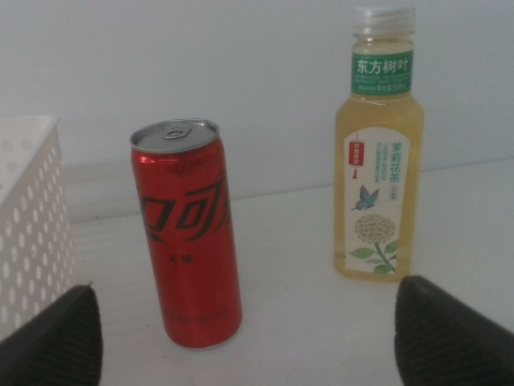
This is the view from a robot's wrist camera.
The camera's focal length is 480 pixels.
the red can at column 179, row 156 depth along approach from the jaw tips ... 14.9cm.
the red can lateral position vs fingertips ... Left 3.1cm.
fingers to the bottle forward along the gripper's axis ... 22.0cm.
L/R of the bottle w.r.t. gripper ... Right.
